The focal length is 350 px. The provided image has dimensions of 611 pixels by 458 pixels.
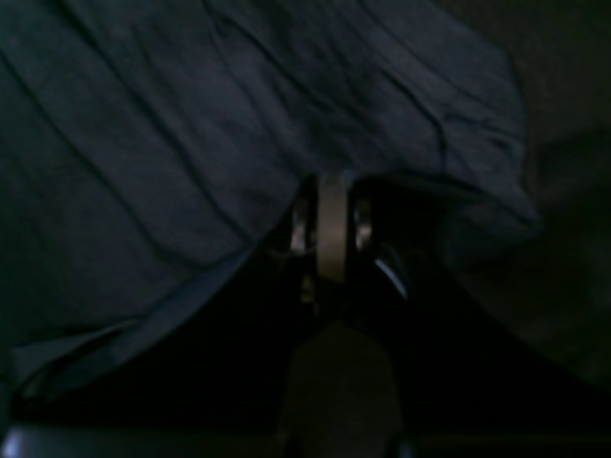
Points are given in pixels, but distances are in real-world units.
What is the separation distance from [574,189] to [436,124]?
0.054m

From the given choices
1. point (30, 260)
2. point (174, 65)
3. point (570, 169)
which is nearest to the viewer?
point (570, 169)

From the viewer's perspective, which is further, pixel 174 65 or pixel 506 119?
pixel 174 65

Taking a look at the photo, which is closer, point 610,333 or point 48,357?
point 610,333

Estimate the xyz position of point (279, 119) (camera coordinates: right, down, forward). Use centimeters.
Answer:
(-1.0, -4.7, 15.0)

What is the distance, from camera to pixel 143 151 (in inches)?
7.24

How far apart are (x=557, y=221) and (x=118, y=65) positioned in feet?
0.673

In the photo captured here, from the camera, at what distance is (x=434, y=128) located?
0.411 feet

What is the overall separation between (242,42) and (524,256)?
0.467 feet

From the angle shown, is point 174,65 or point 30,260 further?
point 30,260

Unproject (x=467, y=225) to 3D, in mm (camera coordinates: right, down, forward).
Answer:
(60, -1, 124)

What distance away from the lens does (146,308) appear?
213 mm

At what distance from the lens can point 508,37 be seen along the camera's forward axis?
111 millimetres

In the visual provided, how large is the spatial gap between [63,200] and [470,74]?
22.5cm

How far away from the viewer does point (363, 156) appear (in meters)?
0.137

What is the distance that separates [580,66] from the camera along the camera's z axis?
105 mm

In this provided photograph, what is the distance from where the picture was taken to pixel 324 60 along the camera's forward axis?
0.448 feet

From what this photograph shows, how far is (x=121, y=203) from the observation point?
199 millimetres

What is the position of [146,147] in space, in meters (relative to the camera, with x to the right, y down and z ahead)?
(-0.078, -0.041, 0.182)

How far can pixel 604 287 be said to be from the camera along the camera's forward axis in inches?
4.65

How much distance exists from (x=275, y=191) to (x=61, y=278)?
0.167 metres

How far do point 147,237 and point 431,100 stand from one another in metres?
0.160

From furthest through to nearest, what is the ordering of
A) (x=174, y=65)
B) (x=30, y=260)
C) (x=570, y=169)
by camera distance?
(x=30, y=260) > (x=174, y=65) > (x=570, y=169)
